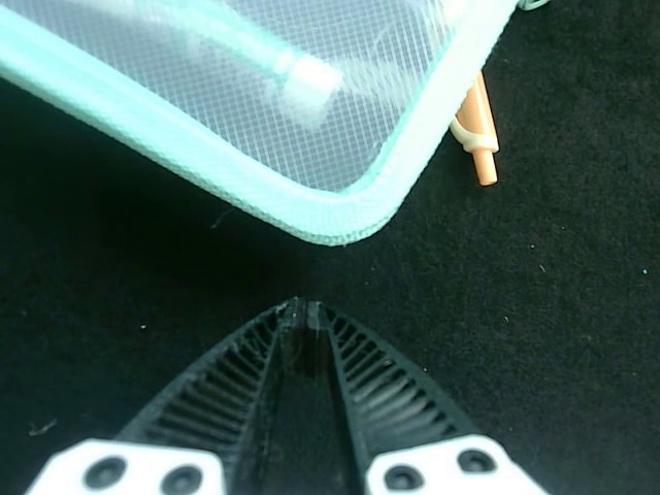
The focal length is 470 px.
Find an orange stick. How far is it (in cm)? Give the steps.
Location: (482, 139)
Endpoints: (453, 135), (494, 126)
Apparent size = sqrt((494 - 453)**2 + (135 - 126)**2) = 42 px
True size ~ 1.4 cm
Depth = focal length * true size / apparent size = 470 * 1.4 / 42 = 15.7 cm
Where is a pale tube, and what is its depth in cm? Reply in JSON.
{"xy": [270, 61], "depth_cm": 16.3}
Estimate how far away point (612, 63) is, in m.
0.183
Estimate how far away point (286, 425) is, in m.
0.154
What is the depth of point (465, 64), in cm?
13.4
